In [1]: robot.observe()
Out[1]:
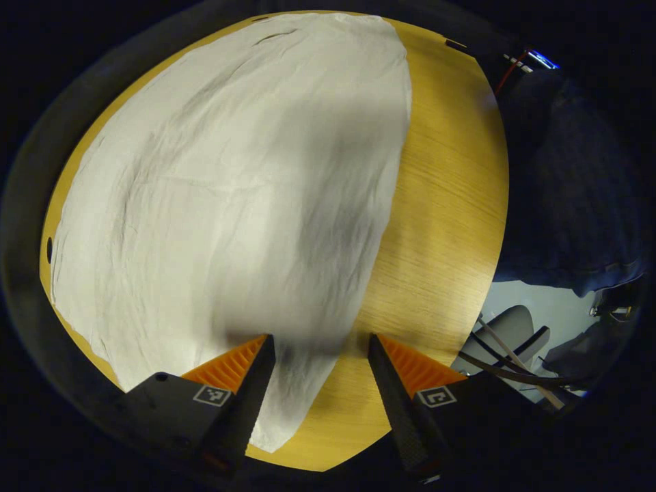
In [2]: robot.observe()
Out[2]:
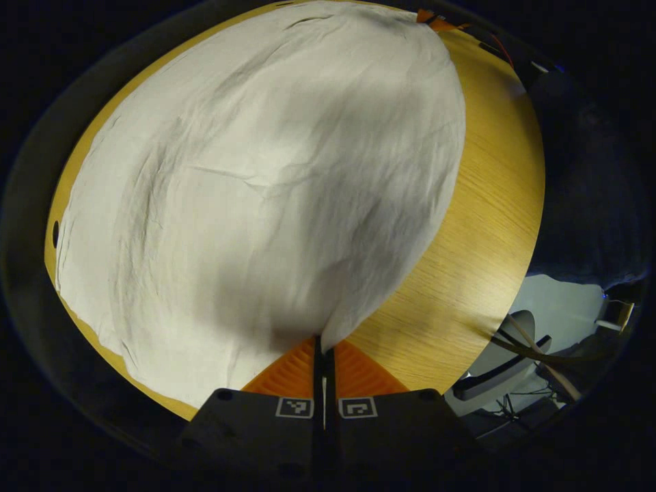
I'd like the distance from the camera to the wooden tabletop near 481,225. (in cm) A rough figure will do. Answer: Seen from the camera, the wooden tabletop near 481,225 lies at a depth of 14cm.
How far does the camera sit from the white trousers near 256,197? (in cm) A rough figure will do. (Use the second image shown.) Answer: Along the camera's viewing axis, the white trousers near 256,197 are 14cm out.
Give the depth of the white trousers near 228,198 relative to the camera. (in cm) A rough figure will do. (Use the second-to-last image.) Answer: The white trousers near 228,198 are at a depth of 14cm.
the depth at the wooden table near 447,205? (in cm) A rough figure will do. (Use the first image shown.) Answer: Seen from the camera, the wooden table near 447,205 lies at a depth of 15cm.
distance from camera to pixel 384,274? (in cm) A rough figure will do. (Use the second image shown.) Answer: Pixel 384,274 lies at roughly 14cm from the camera.
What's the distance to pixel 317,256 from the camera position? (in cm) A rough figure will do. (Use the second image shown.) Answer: The depth of pixel 317,256 is 14cm.
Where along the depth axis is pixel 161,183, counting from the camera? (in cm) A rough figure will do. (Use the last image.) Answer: The image puts pixel 161,183 at a depth of 14cm.
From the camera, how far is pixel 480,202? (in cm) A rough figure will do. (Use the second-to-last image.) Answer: Relative to the camera, pixel 480,202 sits at a depth of 15cm.
